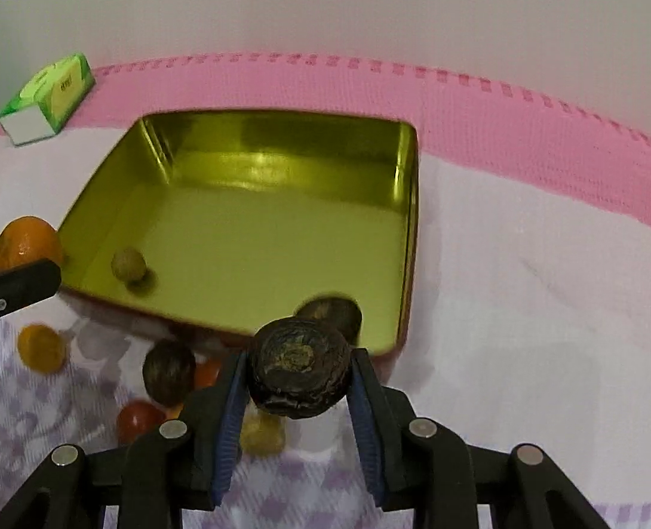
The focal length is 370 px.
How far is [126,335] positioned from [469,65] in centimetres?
43.2

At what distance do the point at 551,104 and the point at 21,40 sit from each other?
86.9 centimetres

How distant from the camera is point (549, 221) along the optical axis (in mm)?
258

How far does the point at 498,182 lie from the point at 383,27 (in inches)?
8.76

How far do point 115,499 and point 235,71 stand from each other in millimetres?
446

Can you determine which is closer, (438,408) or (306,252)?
(438,408)

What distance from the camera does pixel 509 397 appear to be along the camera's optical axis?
7.45 inches

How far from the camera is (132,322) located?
0.636 ft

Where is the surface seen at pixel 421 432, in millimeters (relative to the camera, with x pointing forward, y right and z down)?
(77, 23, 38)

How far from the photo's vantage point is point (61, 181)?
315 mm

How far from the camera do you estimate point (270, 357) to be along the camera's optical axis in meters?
0.108

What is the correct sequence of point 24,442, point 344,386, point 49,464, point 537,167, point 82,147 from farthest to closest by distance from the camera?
point 82,147 → point 537,167 → point 24,442 → point 344,386 → point 49,464

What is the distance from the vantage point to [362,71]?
1.231ft

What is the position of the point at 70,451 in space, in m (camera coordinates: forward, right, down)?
(0.060, -0.057, 0.043)

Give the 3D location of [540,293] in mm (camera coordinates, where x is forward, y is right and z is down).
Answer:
(225, 151, 20)

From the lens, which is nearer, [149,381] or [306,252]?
[149,381]

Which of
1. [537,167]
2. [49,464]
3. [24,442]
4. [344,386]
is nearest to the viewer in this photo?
[49,464]

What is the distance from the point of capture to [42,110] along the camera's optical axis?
336 millimetres

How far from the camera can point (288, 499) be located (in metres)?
0.166

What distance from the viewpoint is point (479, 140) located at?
0.311m

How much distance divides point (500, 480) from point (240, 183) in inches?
10.87

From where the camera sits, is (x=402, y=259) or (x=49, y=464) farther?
(x=402, y=259)

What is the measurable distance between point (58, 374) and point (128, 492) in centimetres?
21.6
